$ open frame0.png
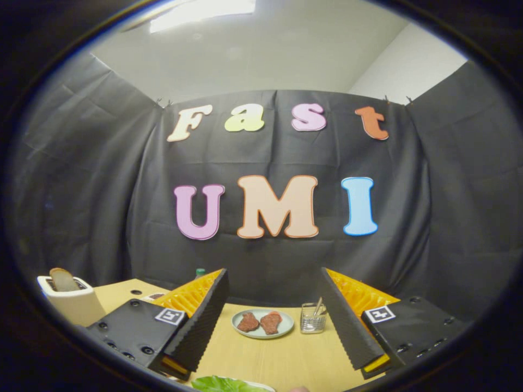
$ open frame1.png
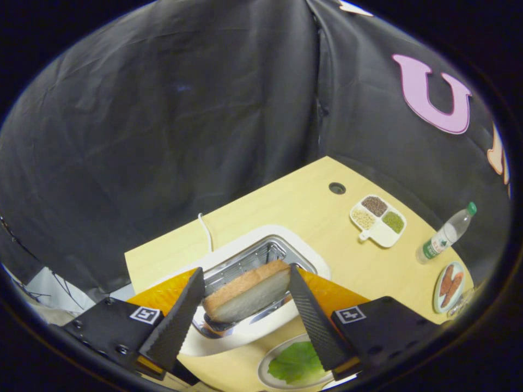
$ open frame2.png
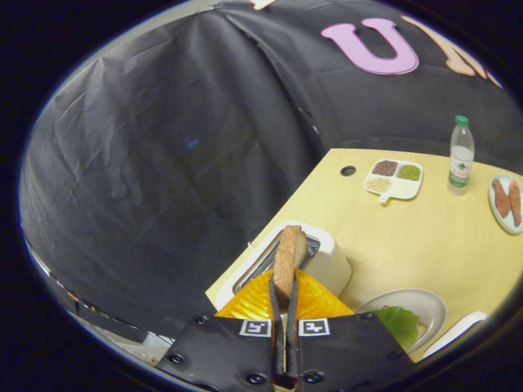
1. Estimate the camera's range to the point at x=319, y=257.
19.9 cm
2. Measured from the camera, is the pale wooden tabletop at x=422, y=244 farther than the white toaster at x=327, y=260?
yes
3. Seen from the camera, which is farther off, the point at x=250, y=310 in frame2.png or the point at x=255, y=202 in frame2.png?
the point at x=255, y=202 in frame2.png
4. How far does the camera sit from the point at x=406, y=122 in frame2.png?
42.4 cm
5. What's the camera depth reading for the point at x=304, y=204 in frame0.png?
76.4 cm
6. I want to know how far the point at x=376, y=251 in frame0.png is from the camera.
65.8 cm
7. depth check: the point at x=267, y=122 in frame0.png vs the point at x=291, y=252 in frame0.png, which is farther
the point at x=267, y=122 in frame0.png
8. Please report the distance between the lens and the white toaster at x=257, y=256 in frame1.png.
21.1 cm
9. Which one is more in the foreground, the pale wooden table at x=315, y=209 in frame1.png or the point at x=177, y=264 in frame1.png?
the point at x=177, y=264 in frame1.png
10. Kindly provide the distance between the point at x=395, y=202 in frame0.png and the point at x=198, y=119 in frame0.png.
125.2 cm
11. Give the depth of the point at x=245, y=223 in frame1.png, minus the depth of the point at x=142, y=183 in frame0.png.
-48.1 cm
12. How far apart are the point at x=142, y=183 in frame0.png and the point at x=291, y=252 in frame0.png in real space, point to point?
95.7 cm
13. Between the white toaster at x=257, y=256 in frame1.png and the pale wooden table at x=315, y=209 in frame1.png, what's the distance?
28.8 cm
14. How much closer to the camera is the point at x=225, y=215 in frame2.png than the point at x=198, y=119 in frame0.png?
23.3 cm
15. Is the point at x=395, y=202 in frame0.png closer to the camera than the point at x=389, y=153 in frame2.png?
no
